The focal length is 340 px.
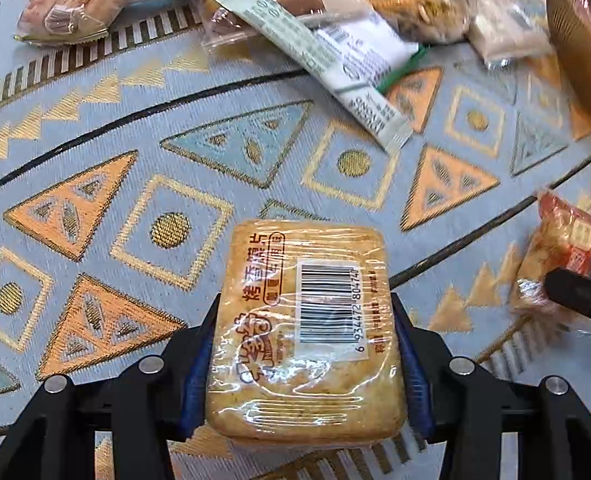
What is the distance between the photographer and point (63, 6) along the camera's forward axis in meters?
0.125

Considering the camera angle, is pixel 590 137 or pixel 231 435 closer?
pixel 231 435

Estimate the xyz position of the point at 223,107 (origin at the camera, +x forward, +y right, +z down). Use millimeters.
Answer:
(162, -37, -67)

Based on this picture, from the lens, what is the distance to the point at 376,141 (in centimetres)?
17.4

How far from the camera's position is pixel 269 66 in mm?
173

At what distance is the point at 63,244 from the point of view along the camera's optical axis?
0.441 ft

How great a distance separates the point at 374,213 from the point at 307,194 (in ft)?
0.111

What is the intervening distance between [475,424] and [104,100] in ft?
0.673

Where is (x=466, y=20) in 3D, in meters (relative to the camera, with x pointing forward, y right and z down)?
(0.173, 0.116, -0.149)

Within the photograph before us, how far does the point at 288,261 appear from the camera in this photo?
104mm

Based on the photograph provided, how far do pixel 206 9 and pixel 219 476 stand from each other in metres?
0.235

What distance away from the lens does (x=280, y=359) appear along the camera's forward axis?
0.089 metres

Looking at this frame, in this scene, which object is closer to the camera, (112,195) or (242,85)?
(112,195)

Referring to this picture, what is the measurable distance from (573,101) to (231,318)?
335 millimetres

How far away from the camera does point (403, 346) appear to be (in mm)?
90

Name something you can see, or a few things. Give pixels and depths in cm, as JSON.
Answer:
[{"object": "toast cracker pack", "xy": [307, 332], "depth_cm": 9.3}]

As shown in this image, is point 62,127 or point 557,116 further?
point 557,116

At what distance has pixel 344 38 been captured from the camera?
168mm
